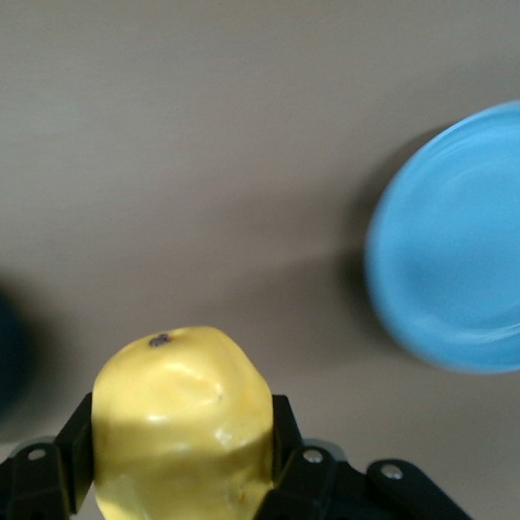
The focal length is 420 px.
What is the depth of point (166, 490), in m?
0.122
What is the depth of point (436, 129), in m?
0.306
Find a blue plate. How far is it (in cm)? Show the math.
Pixel: (464, 243)
Edge pixels: (463, 120), (463, 369)
Size in the image = 369 − 120 = 249 px
Actual size ≈ 18.9 cm
Distance from the camera = focal length × actual size ÷ size in the image = 420 × 18.9 ÷ 249 = 31.9 cm
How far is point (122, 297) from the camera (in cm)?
35.2
